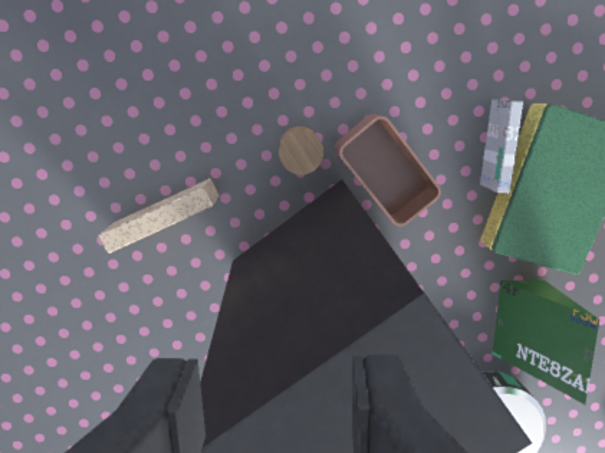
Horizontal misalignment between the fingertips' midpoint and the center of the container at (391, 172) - 0.08 metres
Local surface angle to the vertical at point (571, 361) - 24 deg
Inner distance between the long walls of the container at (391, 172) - 0.04 metres
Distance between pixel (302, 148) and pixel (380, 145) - 0.07 metres
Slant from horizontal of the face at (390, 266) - 90 deg
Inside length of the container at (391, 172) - 0.07 metres
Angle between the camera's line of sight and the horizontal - 76 deg
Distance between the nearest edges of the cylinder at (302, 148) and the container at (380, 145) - 0.01 metres
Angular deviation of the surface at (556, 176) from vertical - 90 deg
